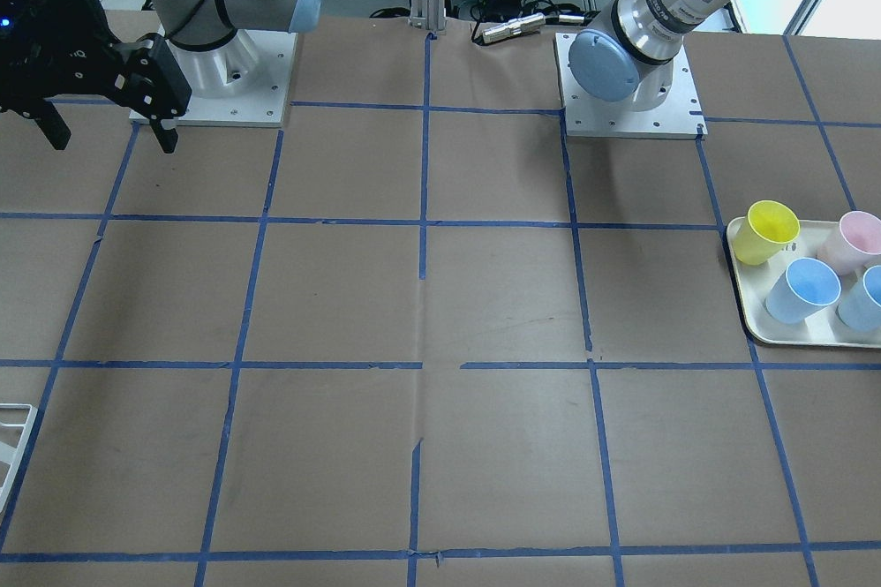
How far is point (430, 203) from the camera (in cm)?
98.7
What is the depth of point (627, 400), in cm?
83.9
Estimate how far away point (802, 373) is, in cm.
87.1
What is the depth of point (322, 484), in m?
0.768
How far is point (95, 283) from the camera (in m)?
0.896
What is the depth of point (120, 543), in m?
0.723
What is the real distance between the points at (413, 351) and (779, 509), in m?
0.512
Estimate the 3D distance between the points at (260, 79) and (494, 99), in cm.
41.6
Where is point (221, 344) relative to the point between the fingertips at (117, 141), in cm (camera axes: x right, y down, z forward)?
-4.2, 21.3, 32.4
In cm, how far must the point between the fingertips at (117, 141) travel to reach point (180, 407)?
40.4
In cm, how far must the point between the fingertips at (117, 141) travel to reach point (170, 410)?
40.7
